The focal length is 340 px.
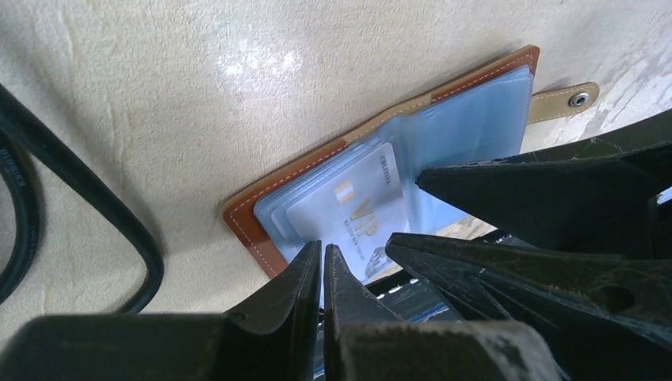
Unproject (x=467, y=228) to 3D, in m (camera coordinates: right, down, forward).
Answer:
(0.096, 0.026, 0.257)

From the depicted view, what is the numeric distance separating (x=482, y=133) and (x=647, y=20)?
0.478 ft

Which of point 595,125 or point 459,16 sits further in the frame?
point 595,125

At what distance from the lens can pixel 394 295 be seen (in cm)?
25.3

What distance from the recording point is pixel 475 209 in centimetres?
16.9

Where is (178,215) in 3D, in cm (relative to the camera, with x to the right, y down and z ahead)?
(-6.1, 0.8, 12.8)

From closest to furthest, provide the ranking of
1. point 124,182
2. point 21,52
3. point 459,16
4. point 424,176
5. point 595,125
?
point 21,52 < point 124,182 < point 459,16 < point 424,176 < point 595,125

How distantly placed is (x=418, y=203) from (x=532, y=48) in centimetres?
9.2

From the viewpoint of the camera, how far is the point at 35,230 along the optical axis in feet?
0.330

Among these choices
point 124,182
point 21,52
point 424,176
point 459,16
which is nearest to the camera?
point 21,52

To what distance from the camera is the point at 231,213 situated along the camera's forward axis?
0.438 feet

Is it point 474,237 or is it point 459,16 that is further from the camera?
point 474,237

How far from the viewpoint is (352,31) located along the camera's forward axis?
0.118 m

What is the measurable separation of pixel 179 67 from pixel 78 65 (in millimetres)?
24

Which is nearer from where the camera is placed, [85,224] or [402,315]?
[85,224]

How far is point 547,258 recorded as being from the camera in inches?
4.36

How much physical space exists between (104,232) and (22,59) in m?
0.058

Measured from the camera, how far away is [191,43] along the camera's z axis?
0.317 feet

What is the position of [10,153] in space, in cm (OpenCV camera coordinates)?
(-8.5, -1.0, 8.6)

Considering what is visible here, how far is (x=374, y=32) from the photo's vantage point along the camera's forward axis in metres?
0.123

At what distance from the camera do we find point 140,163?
0.359ft

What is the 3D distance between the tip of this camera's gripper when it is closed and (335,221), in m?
0.016

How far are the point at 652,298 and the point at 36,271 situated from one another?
18.5cm

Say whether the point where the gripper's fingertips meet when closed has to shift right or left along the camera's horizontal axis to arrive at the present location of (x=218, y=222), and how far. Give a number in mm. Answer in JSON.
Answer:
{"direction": "left", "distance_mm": 42}

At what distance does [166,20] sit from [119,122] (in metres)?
0.033

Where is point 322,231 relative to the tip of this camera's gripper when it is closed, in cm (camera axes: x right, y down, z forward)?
(-0.1, -0.7, 1.0)

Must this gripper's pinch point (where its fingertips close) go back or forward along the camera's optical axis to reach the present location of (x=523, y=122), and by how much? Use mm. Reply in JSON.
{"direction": "forward", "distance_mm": 24}
